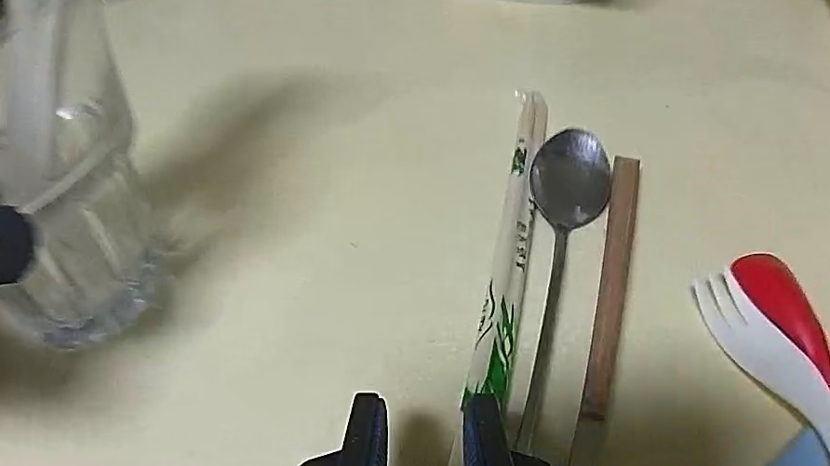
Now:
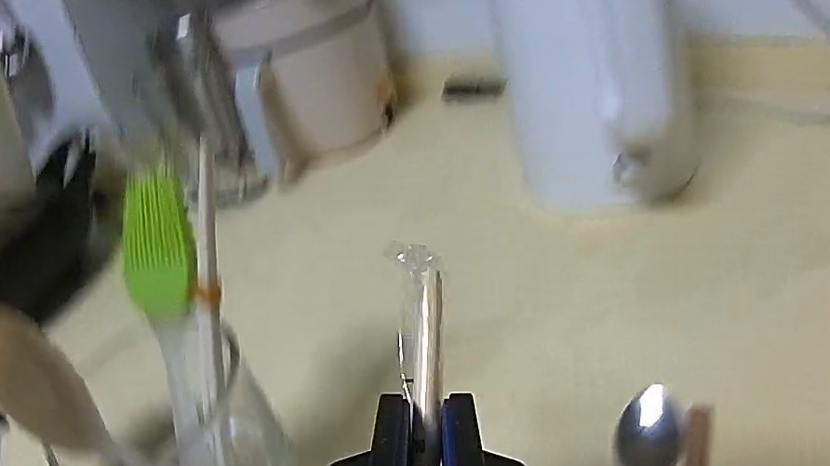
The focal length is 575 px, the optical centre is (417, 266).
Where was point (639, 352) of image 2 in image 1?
[557, 110]
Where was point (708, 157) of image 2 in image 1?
out of view
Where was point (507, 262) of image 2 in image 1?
[416, 28]
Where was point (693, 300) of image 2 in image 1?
[619, 77]
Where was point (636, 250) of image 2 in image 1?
[559, 31]
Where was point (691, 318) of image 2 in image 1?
[617, 90]
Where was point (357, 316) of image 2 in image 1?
[245, 68]
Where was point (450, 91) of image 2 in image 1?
out of view
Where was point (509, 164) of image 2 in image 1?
out of view
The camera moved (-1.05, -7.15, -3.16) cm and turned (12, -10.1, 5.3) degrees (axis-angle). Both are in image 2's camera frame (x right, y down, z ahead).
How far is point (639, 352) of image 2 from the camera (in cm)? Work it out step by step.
In image 1: (557, 110)
Lens distortion: too large to triangulate
Depth ≈ 27.9 cm
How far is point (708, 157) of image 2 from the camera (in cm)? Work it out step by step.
In image 1: out of view, so can't triangulate
Depth ≈ 41.1 cm
